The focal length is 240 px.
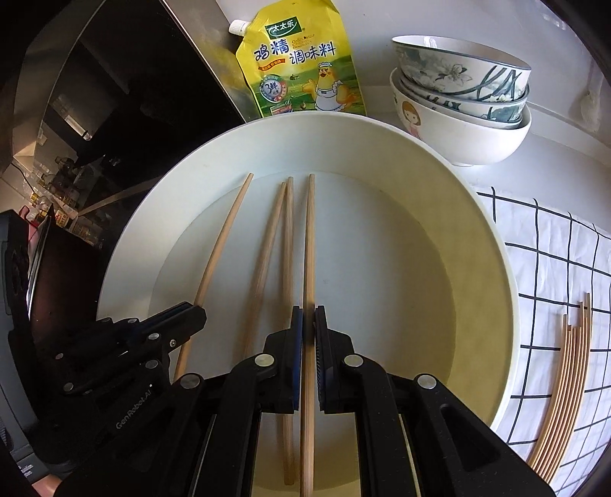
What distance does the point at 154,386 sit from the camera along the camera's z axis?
0.220ft

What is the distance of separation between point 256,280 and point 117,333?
106mm

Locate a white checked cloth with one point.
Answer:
[554,268]

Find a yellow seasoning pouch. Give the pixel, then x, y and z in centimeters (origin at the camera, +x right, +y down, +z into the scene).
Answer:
[302, 65], at (-0.5, -21.4, 19.1)

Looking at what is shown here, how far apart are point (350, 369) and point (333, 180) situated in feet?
0.492

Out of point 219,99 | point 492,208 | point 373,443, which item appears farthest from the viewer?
point 219,99

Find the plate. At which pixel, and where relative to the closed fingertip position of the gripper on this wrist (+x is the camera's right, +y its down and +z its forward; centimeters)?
[477, 229], offset (8.0, -5.1, -4.0)

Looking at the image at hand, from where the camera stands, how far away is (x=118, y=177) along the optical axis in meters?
0.340

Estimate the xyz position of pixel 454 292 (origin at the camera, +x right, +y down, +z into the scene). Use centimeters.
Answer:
(9.2, 2.0, 12.4)

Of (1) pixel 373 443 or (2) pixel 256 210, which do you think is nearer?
(1) pixel 373 443

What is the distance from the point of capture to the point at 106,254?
0.780ft

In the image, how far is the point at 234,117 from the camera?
0.213 metres

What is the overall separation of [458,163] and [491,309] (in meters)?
0.155

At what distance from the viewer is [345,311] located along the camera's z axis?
0.144m

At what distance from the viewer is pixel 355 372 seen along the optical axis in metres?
0.070

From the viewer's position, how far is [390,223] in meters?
0.157

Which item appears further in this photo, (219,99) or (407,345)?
(219,99)

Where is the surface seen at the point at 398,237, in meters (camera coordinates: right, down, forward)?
(0.062, -0.016, 0.151)

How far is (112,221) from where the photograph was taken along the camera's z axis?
14.27 inches

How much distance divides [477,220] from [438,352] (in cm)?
7.9
